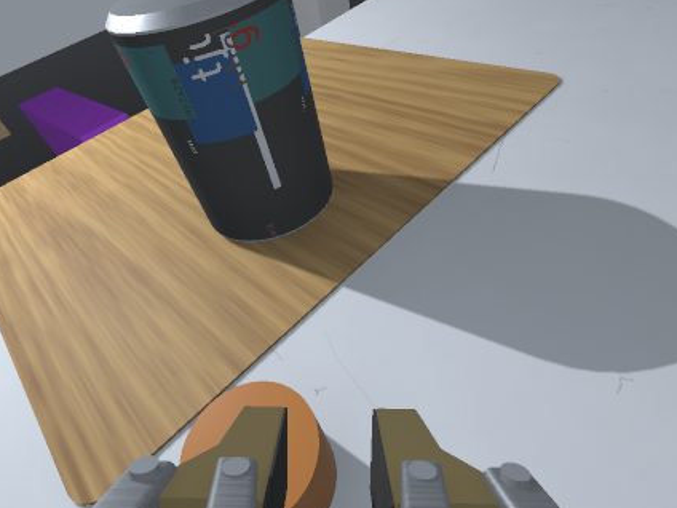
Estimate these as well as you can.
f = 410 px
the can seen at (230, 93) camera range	15.6cm
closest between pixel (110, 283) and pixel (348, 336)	Pixel (348, 336)
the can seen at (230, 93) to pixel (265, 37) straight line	2.4cm
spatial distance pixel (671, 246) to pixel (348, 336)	13.7cm
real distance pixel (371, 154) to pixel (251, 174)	9.8cm
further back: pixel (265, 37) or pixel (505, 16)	Pixel (505, 16)
